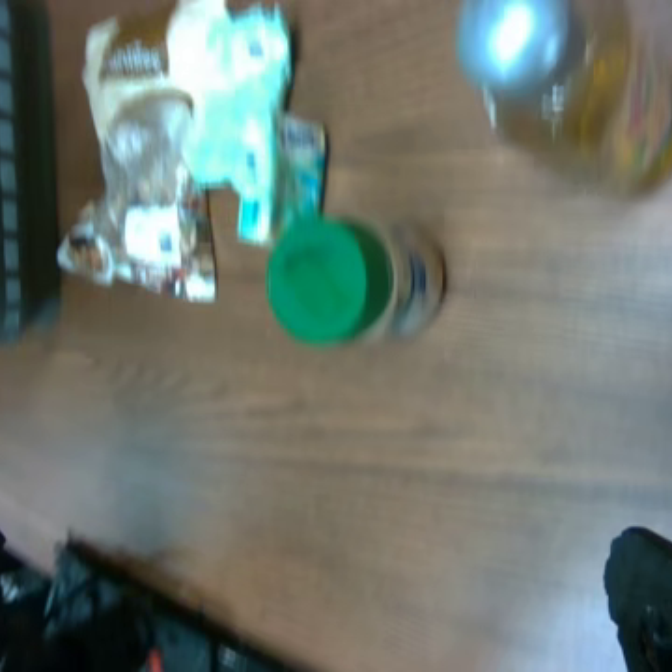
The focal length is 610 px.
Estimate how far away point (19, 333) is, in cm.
60.1
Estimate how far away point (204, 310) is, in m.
0.48
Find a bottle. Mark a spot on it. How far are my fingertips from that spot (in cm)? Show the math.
Where the fingertips would meet: at (317, 555), depth ≈ 9.5 cm
Bottle: at (355, 273), depth ≈ 29.1 cm
Forward = object depth - fingertip depth = 29.1 - 9.5 = 19.6 cm
Right of the fingertips ≈ 1.8 cm
Down from the fingertips ≈ -6.3 cm
Distance = √(forward² + right² + down²) = √(19.6² + 1.8² + (-6.3)²) = 20.7 cm
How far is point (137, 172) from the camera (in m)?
0.47
